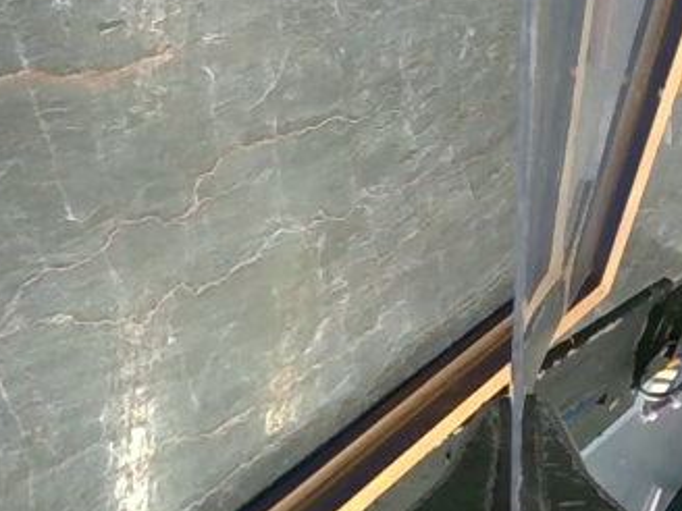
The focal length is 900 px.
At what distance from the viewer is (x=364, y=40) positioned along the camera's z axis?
251 millimetres

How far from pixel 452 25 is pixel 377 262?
0.081 m

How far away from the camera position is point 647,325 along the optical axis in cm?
58.3

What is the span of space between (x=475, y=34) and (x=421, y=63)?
0.086 ft

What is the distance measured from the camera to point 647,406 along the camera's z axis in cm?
68.5

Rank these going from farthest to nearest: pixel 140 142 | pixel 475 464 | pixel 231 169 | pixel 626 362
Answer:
pixel 626 362 → pixel 231 169 → pixel 140 142 → pixel 475 464

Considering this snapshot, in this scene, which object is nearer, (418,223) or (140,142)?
(140,142)

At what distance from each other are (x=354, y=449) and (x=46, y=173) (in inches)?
7.24

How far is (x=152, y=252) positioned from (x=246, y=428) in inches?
3.36

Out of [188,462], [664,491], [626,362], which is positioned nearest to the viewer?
[188,462]

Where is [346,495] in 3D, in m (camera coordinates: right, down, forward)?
(0.003, 0.092, 0.348)

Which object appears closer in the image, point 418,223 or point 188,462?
point 188,462

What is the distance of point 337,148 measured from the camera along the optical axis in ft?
0.866

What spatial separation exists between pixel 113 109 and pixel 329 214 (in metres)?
0.085

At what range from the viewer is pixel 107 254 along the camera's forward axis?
222 mm

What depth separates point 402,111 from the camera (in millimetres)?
278

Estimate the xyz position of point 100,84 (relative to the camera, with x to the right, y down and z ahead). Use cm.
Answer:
(-4.7, -3.5, 19.9)

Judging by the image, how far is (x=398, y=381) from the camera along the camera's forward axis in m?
0.355

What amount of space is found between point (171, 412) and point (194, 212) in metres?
0.063

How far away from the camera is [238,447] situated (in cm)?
29.7

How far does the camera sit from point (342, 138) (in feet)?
0.863

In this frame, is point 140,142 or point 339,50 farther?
point 339,50

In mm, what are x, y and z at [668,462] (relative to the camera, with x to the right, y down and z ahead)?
(335, 214, 876)
